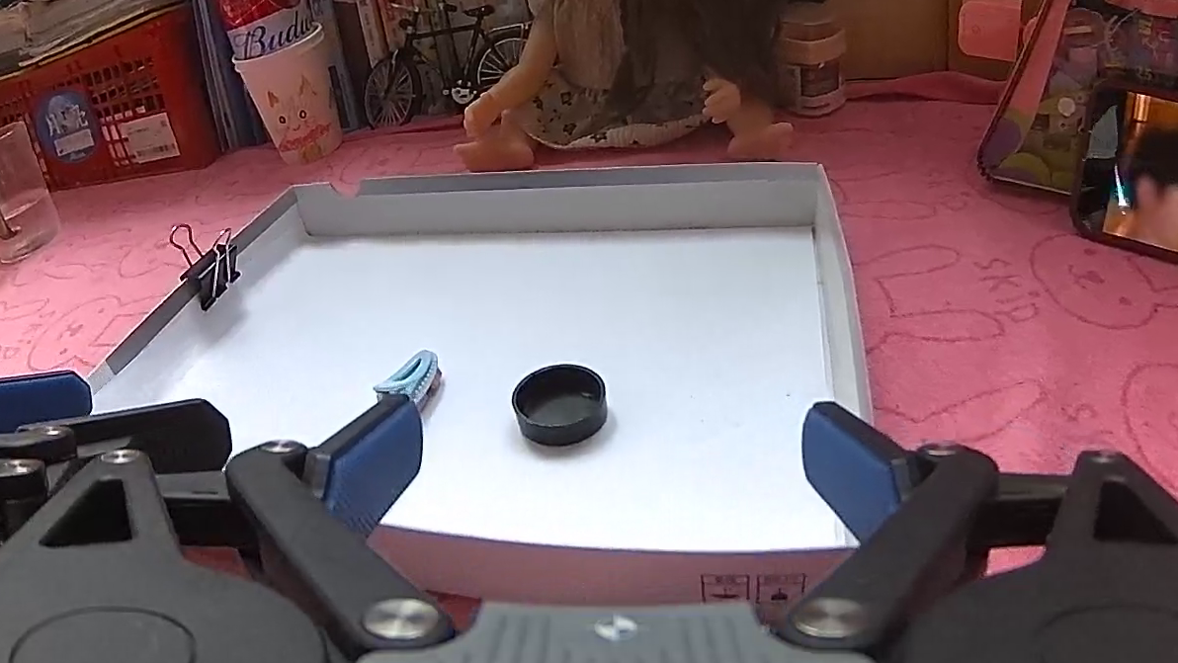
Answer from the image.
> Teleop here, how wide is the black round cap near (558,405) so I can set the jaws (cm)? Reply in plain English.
In reality, the black round cap near (558,405) is 3.4 cm wide.
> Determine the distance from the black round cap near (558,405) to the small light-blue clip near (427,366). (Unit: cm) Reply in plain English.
The black round cap near (558,405) and the small light-blue clip near (427,366) are 5.7 cm apart.
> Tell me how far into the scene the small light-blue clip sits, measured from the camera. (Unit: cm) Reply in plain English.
In this image, the depth of the small light-blue clip is roughly 28.0 cm.
